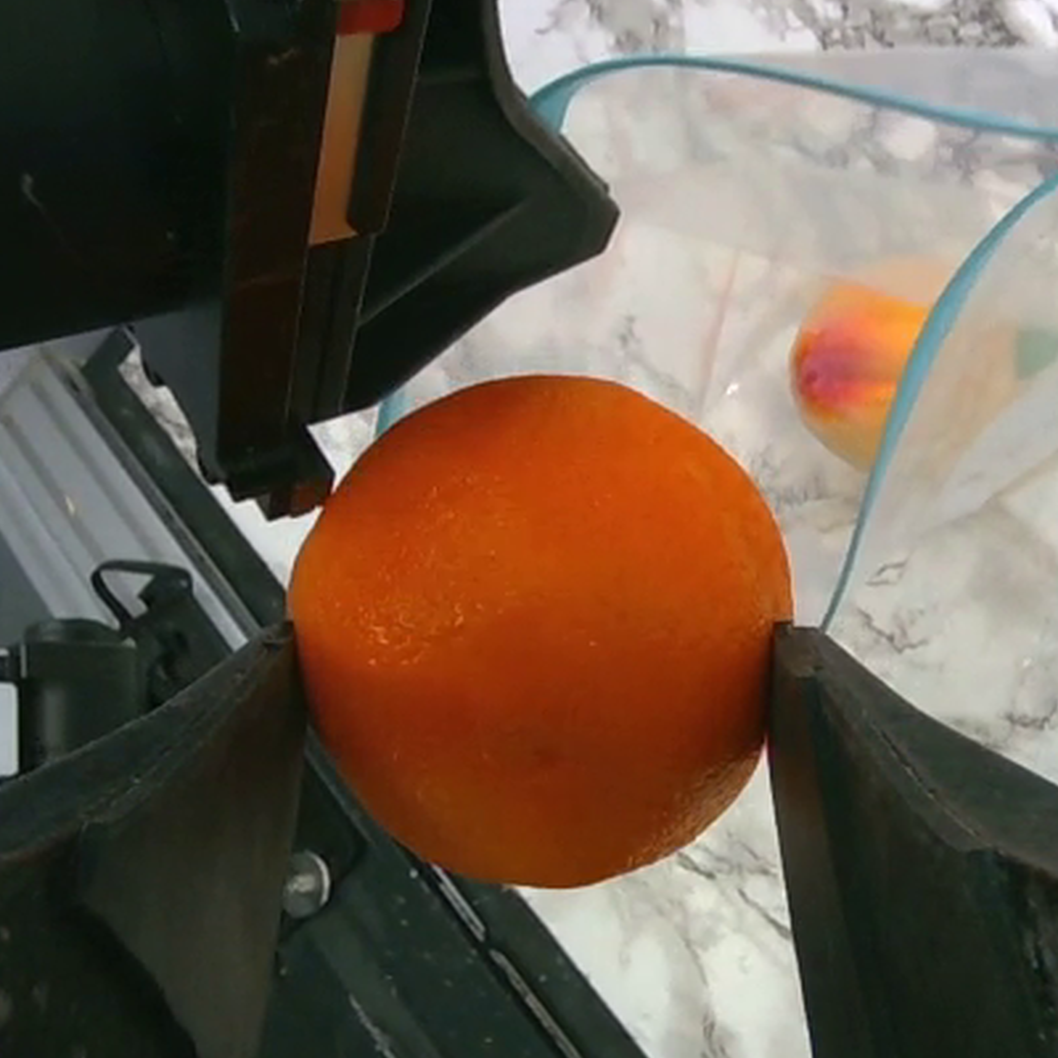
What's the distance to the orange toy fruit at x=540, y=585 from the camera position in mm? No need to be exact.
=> 127
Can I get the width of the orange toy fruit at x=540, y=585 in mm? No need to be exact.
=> 65
